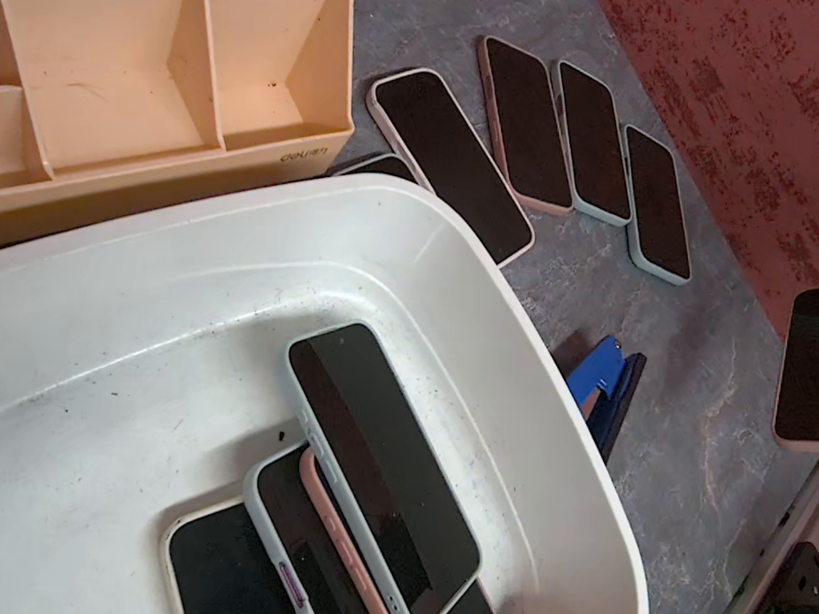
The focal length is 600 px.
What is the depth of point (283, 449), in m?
0.298
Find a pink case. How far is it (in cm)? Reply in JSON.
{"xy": [305, 464], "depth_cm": 28.9}
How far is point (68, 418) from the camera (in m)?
0.268
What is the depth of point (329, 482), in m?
0.288
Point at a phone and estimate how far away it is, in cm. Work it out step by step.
Position in the image: (412, 103)
Opposite edges: (393, 74), (508, 261)
Apparent size = sqrt((508 - 393)^2 + (261 - 74)^2) = 220 px
Physical size: about 15.3 cm
Distance = focal length * physical size / apparent size = 600 * 15.3 / 220 = 41.7 cm
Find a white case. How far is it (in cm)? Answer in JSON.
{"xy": [252, 494], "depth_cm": 27.1}
